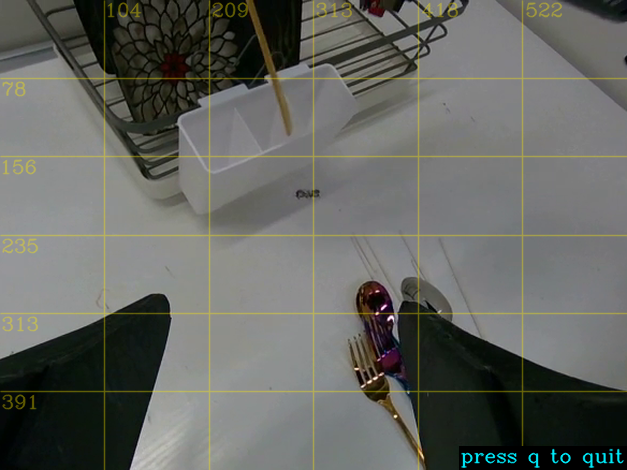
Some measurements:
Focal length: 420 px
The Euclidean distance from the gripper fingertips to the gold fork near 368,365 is 0.272 m.
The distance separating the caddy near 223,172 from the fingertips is 0.189 m.
